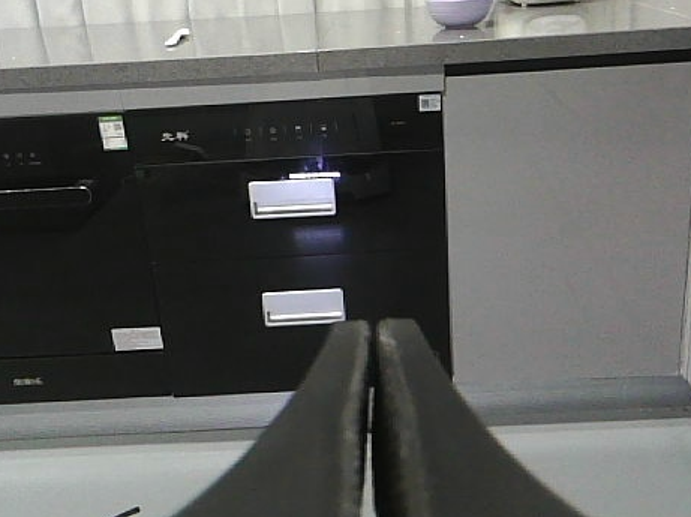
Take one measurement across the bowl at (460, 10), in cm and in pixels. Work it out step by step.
True span ≈ 11.5 cm
Edges: (429, 10), (489, 10)
Apparent span = 489 - 429 = 60 px
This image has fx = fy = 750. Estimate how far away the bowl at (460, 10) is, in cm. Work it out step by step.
Distance = focal length × true span / apparent span = 750 × 11.5 / 60 = 143.8 cm
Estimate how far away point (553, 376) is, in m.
1.58
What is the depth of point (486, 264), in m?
1.49
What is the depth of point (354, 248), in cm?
148.0
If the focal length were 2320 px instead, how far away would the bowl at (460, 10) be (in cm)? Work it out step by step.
Distance = focal length × true span / apparent span = 2320 × 11.5 / 60 = 444.7 cm
